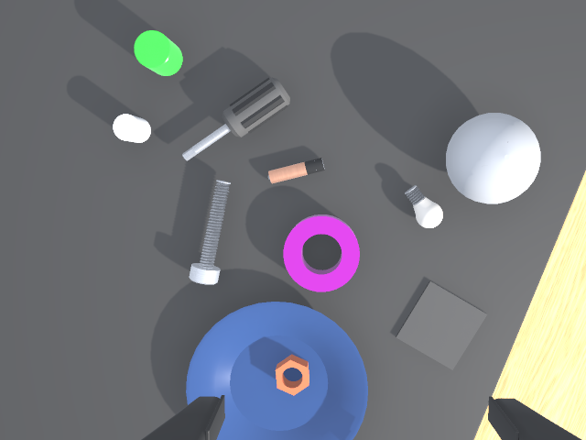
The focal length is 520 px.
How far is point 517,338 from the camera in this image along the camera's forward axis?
4.186ft

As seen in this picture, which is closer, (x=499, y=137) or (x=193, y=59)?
(x=499, y=137)

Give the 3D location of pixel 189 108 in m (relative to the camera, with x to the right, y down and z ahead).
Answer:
(-0.082, -0.089, 0.422)

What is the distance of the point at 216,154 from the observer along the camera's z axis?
0.423 metres

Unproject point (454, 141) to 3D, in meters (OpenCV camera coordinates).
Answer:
(0.116, -0.056, 0.368)

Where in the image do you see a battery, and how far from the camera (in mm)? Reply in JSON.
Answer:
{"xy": [296, 170], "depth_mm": 409}

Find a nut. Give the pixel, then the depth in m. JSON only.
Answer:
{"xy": [288, 384], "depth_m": 0.423}

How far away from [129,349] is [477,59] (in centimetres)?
36.9

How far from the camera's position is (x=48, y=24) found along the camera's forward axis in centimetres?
42.5

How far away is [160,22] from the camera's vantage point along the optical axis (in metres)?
0.418

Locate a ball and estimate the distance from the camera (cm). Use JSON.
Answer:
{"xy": [493, 158], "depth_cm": 34.4}

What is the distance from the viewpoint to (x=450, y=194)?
16.22 inches

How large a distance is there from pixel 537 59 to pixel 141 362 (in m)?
0.405

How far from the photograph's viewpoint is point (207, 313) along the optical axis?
435 millimetres

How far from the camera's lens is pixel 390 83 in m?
0.408

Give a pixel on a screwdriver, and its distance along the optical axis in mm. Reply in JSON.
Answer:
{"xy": [247, 113], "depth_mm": 394}

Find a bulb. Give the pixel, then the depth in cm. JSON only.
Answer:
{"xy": [424, 208], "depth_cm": 39.6}

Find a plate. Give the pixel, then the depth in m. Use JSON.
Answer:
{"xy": [251, 378], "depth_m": 0.433}

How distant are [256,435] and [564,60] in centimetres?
39.1

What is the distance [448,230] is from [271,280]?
0.492 ft

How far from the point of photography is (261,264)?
0.428 metres

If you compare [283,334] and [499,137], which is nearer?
[499,137]
